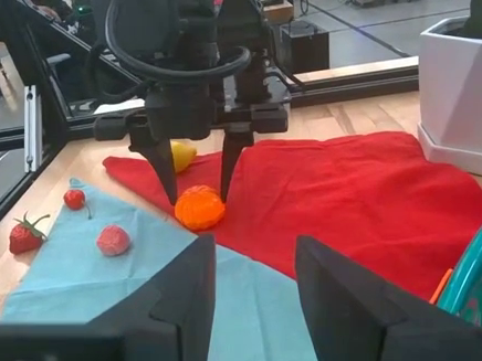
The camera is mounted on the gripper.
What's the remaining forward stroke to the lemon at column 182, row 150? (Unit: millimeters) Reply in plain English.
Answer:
The gripper's remaining advance to be level with the lemon at column 182, row 150 is 369 millimeters.
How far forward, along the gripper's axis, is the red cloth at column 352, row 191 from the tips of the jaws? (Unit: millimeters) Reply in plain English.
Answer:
The remaining forward travel before the fingers are even with the red cloth at column 352, row 191 is 265 millimeters.
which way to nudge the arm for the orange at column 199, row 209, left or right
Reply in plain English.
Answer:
The side of the gripper that the orange at column 199, row 209 is on is the left.
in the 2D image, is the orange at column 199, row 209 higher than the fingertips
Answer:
Yes.
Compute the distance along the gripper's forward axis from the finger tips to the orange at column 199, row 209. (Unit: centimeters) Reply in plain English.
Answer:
In the gripper's forward direction, the gap from the tips to the orange at column 199, row 209 measures 24.8 centimeters.
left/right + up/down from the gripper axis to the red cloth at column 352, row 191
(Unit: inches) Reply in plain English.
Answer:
To center the red cloth at column 352, row 191 on the tool axis, the gripper moves 4.9 inches right and 2.9 inches down.
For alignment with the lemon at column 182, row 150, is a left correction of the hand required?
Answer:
yes
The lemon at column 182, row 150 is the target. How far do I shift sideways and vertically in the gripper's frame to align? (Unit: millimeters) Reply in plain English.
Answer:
Aligning the claw with the lemon at column 182, row 150 in the gripper's frame takes 66 millimeters left and 55 millimeters down.
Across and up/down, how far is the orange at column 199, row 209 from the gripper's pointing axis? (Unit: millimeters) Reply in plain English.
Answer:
To center the orange at column 199, row 209 on the tool axis, the gripper moves 36 millimeters left and 88 millimeters down.
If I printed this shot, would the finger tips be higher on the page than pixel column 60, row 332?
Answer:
Yes.
